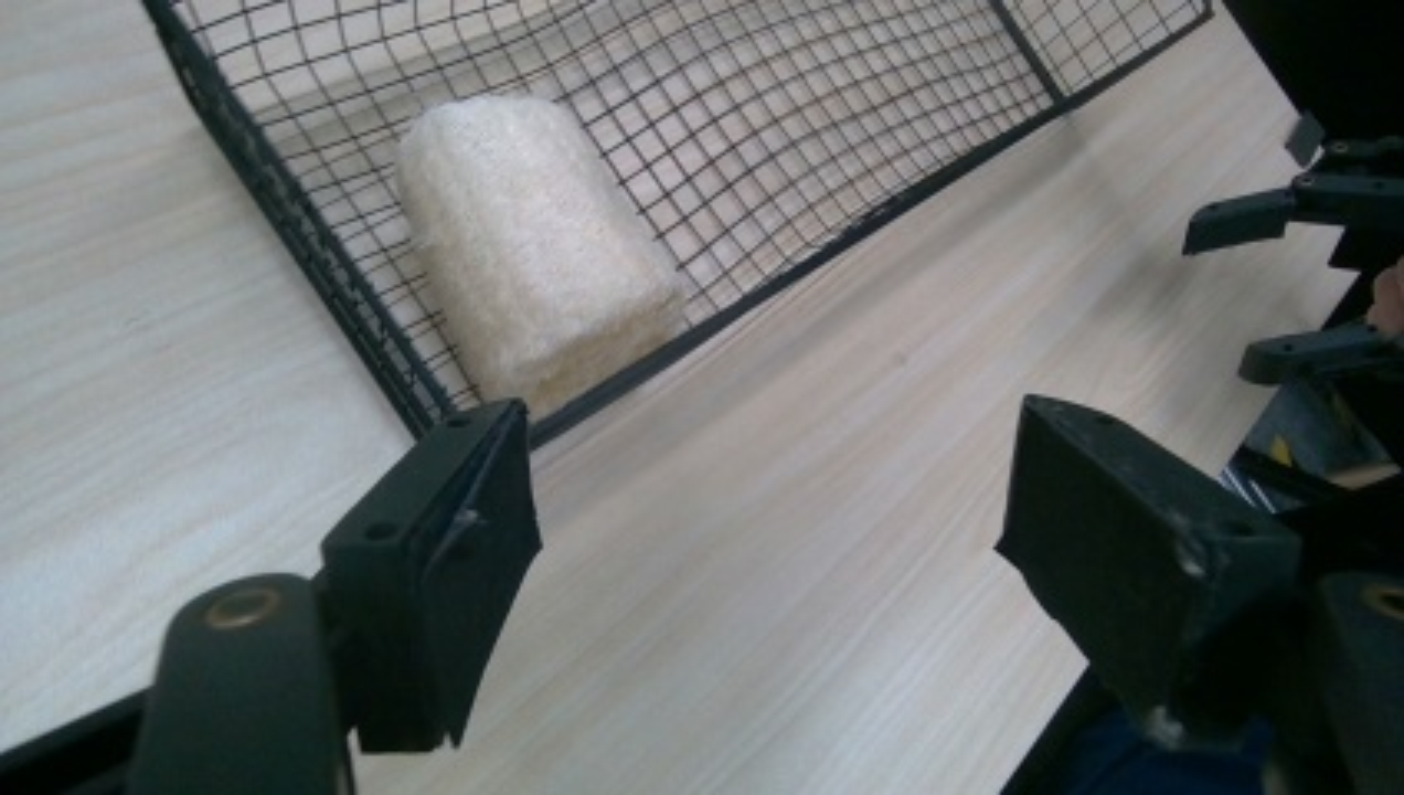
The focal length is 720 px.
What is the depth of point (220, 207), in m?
0.214
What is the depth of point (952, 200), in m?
0.333
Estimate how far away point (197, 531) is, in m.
0.194
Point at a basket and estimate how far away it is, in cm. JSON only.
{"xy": [862, 150], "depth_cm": 31.9}
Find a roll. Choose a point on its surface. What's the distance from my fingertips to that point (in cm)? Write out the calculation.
Where the fingertips would meet: at (763, 445), depth ≈ 11.4 cm
Roll: at (534, 273), depth ≈ 18.1 cm
Ahead = object depth - fingertip depth = 18.1 - 11.4 = 6.7 cm
Right of the fingertips ≈ -5.2 cm
Down from the fingertips ≈ -3.9 cm
Distance = √(ahead² + right² + down²) = √(6.7² + (-5.2)² + (-3.9)²) = 9.3 cm
